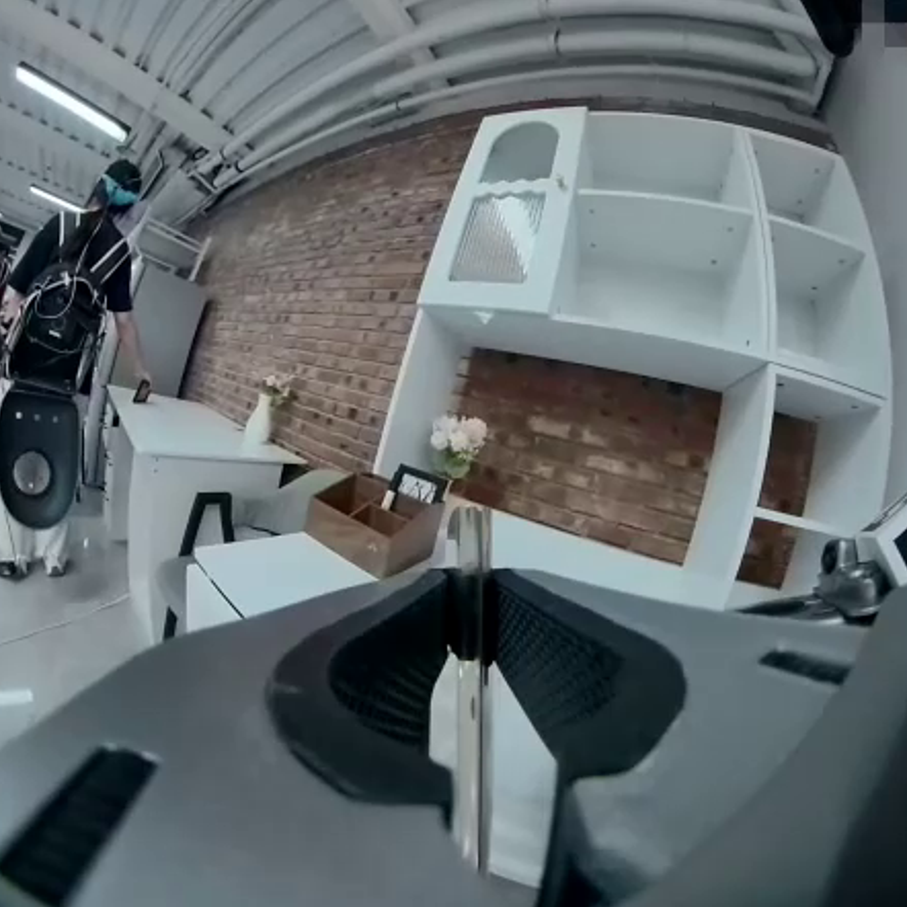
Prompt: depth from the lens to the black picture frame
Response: 61.5 cm

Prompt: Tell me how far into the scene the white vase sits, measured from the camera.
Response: 114.7 cm

